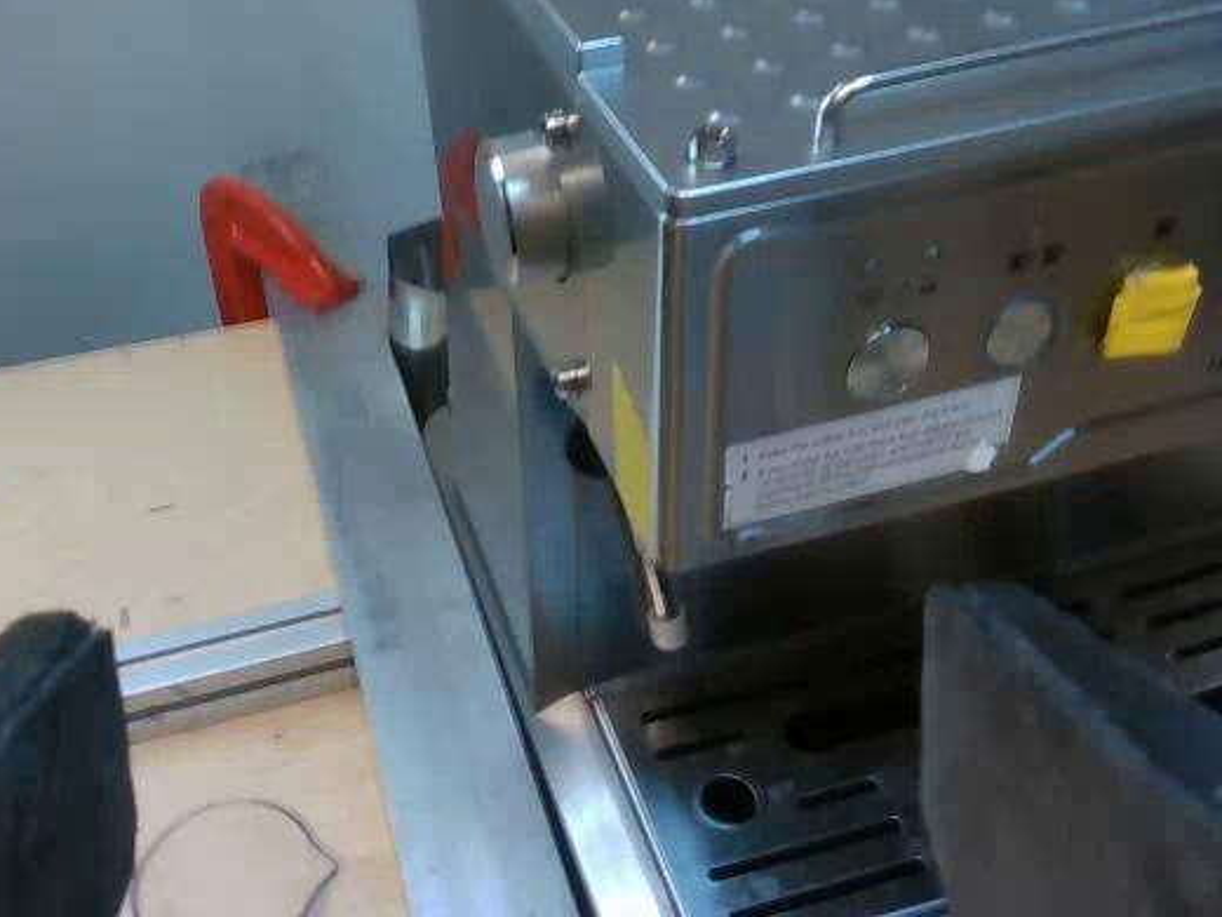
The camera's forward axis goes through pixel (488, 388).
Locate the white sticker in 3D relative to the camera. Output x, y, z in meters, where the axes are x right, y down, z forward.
0.081, 0.014, 0.304
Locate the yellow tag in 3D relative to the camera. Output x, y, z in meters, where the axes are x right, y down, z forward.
0.131, -0.016, 0.285
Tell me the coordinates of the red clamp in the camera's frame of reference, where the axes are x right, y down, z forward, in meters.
-0.111, -0.072, 0.724
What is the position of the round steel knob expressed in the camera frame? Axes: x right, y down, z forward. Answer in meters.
0.011, -0.043, 0.313
